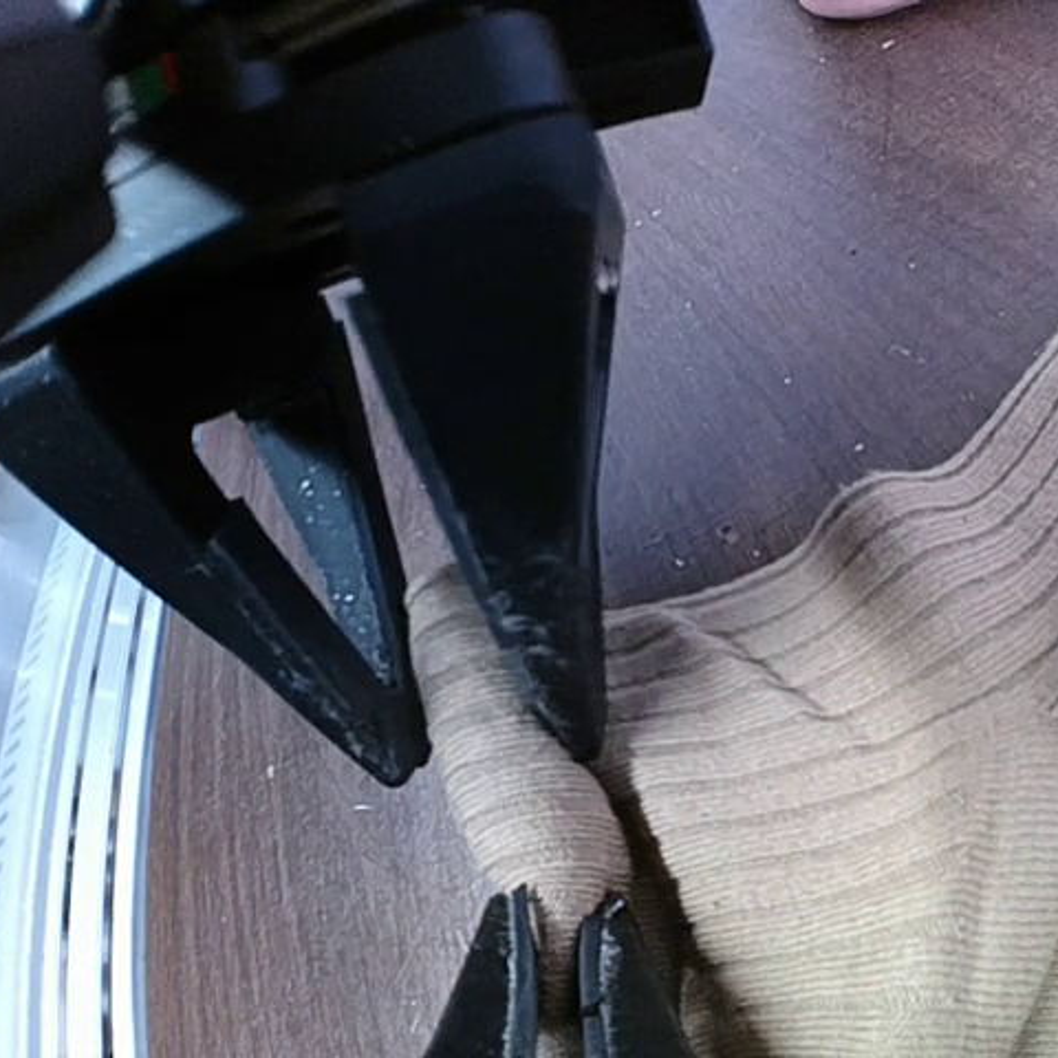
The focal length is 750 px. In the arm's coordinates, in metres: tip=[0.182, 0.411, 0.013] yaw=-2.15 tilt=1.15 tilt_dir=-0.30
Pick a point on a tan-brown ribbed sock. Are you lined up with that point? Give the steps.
Tan-brown ribbed sock: pixel (918, 787)
Where the gripper would land, going straight down: (595, 930)
Gap right in the image ≈ 0.050 m
Gap up in the image ≈ 0.010 m
Image right, in the arm's axes = (cos(yaw), sin(yaw)) = (cos(-2.15), sin(-2.15)) = (-0.547, -0.837)
Image up, in the arm's axes = (-sin(yaw), cos(yaw)) = (0.837, -0.547)
Move = gap right × image right + gap up × image up = 0.050 × (-0.547, -0.837) + 0.010 × (0.837, -0.547) = (-0.019, -0.047) m
Goal = tip + move = (0.182, 0.411) + (-0.019, -0.047) = (0.163, 0.364) m
Distance to move = √((-0.019)² + (-0.047)²) = 0.051 m
Lined up (within 0.02 m)? 0.051 ≥ 0.02, so no
